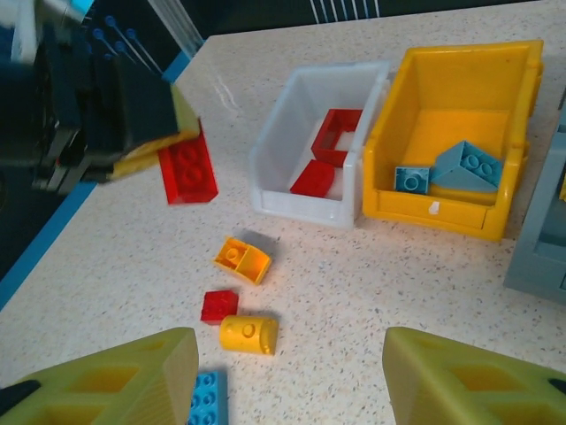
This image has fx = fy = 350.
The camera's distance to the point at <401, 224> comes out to 34.8 centimetres.
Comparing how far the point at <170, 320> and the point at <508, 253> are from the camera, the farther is the point at <170, 320>.
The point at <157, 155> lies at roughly 24.5 centimetres from the camera.
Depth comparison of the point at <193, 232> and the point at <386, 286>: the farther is the point at <193, 232>.
